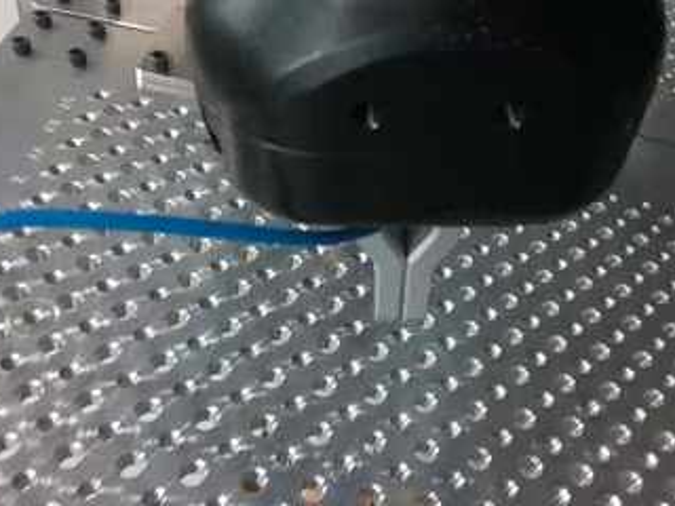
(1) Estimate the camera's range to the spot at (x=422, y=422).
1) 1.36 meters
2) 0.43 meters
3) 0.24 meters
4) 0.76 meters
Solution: 3)
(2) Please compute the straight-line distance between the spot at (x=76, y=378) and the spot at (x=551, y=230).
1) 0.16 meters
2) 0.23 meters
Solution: 2)
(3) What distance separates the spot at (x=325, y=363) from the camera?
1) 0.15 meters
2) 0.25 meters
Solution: 2)
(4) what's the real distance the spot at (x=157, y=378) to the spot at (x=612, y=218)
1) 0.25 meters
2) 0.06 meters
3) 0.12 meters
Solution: 1)
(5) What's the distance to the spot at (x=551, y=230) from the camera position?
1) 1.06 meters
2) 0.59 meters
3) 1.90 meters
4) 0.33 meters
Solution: 4)
